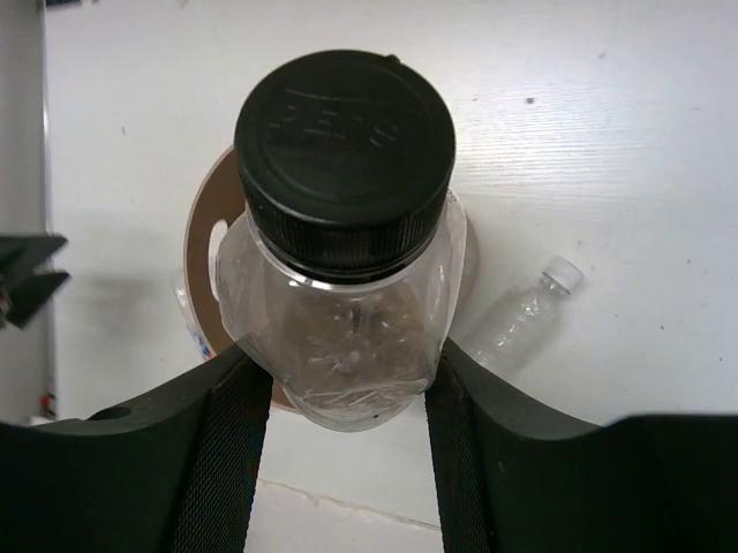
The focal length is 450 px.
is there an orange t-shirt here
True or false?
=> False.
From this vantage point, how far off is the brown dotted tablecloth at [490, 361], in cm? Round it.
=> Not in view.
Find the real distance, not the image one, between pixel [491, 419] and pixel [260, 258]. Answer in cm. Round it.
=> 5 cm.
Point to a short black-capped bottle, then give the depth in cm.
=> [341, 254], 8 cm
